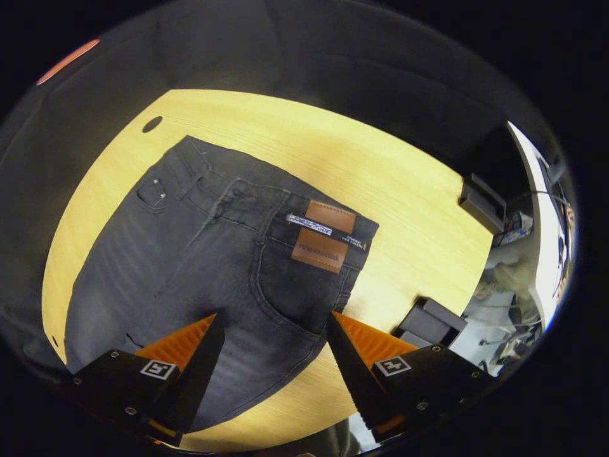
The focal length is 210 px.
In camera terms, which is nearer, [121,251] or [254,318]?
[254,318]

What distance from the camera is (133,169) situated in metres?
0.239

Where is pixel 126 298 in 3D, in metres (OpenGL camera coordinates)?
(-0.223, -0.102, -0.170)

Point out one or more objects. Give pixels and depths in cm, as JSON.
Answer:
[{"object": "back pocket", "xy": [294, 285], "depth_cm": 16.9}, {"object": "dark grey jeans", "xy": [217, 267], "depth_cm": 17.7}, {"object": "waistband", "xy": [268, 200], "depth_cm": 20.0}, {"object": "wooden tabletop", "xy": [400, 190], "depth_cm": 23.0}]

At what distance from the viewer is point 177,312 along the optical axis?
0.531 ft

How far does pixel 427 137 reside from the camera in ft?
1.255

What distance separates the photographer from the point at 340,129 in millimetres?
260

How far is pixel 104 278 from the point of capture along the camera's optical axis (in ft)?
0.577

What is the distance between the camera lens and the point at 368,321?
0.602ft

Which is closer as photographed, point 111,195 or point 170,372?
point 170,372

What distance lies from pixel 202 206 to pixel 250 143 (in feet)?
0.396

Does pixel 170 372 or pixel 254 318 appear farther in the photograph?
pixel 254 318

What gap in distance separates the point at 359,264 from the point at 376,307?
2.47 inches

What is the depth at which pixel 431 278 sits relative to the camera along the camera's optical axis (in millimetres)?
192

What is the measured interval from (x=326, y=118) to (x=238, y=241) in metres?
0.243

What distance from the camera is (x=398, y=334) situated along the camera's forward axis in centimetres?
17.1

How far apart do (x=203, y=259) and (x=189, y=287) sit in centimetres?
3.6

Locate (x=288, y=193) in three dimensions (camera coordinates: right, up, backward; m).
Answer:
(-0.015, 0.040, -0.200)
